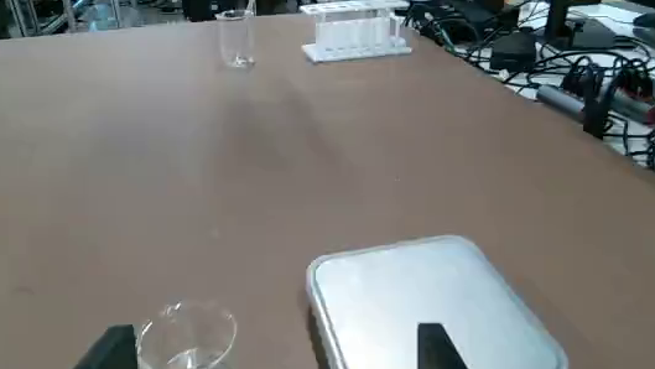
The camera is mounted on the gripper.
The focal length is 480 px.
jaw tips to the silver-grey square-panned balance forward along the tool axis (centimetres): 19
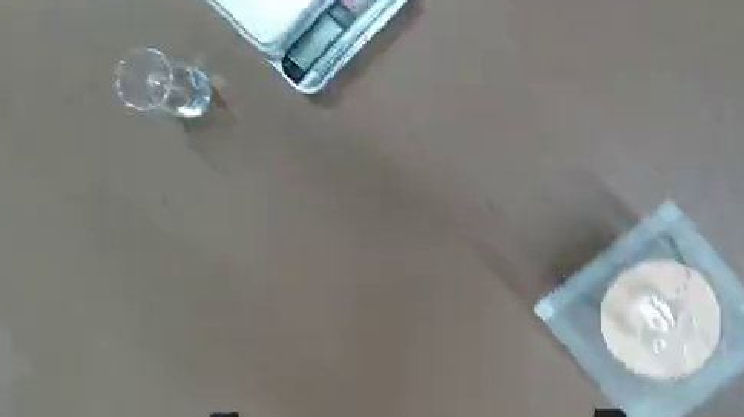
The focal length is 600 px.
jaw tips to the round tan disc forward along the tool axis (centimetres): 26
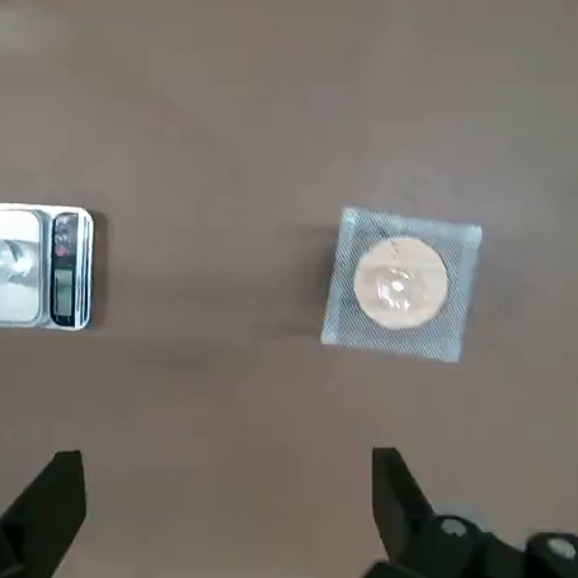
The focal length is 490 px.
jaw tips to the round tan disc forward along the tool axis (centimetres): 29
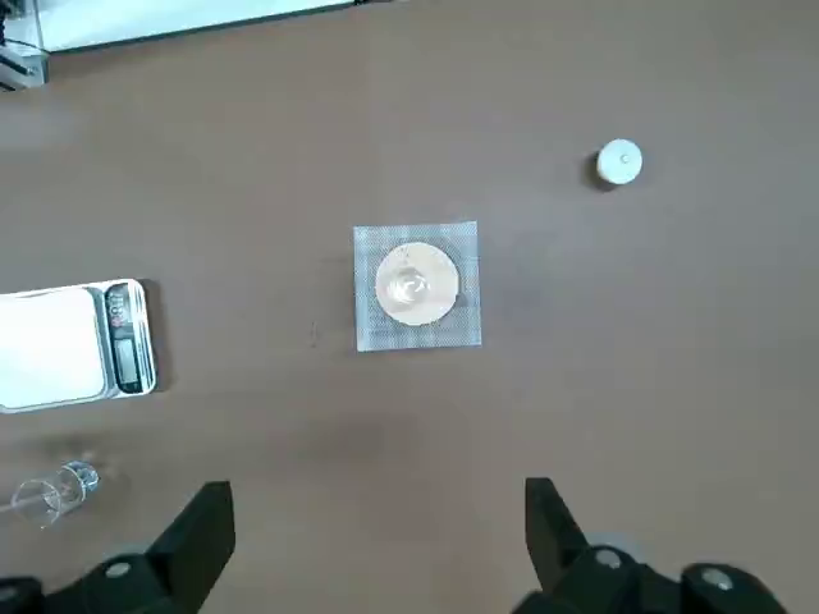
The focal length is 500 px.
jaw tips to the round tan disc forward along the tool axis (centimetres): 35
